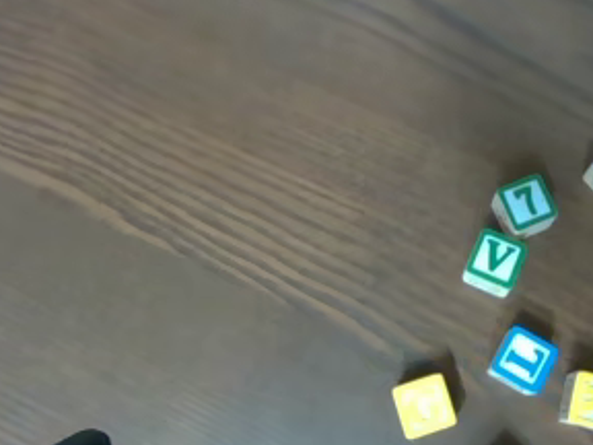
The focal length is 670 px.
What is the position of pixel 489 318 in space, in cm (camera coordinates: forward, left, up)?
(40.7, -12.1, -6.0)

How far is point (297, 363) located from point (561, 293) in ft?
0.563

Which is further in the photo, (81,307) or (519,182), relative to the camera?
(81,307)

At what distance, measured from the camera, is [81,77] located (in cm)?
50.2

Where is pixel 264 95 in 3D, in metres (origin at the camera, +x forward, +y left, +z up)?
(0.475, 0.020, 0.087)

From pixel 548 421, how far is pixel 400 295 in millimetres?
120

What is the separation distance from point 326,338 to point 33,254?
197 millimetres

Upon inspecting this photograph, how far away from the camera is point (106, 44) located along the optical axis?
0.506m

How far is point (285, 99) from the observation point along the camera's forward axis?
47.2cm

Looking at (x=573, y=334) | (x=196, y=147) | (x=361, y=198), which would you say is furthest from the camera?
(x=196, y=147)

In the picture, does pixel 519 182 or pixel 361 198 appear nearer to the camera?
pixel 519 182

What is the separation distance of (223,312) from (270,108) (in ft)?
0.464

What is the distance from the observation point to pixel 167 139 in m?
0.478

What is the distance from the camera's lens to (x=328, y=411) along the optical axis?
0.410 m

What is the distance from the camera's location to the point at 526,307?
15.93 inches

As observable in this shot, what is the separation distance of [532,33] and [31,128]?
350mm

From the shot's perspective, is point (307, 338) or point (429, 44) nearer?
point (307, 338)

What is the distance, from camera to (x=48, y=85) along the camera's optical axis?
19.84 inches

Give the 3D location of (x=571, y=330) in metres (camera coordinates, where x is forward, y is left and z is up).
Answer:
(0.396, -0.172, -0.068)

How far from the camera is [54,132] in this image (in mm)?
493

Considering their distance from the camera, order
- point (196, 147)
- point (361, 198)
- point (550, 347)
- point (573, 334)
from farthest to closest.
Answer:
point (196, 147), point (361, 198), point (573, 334), point (550, 347)

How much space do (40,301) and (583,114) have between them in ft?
1.233

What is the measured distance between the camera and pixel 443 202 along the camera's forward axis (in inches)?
17.03
